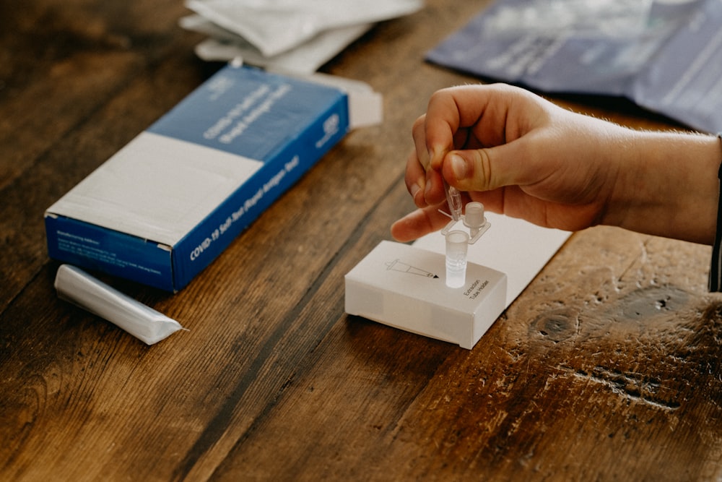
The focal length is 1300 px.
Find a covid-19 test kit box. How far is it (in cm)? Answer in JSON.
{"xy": [198, 178], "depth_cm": 64.1}
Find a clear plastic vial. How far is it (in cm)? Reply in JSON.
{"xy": [456, 258], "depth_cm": 56.6}
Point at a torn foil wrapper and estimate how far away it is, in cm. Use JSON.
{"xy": [112, 305], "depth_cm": 58.9}
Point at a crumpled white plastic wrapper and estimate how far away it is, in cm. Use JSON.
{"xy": [275, 63], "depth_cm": 78.6}
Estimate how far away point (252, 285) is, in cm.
61.3
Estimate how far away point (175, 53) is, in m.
0.836
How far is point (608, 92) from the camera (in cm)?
74.5
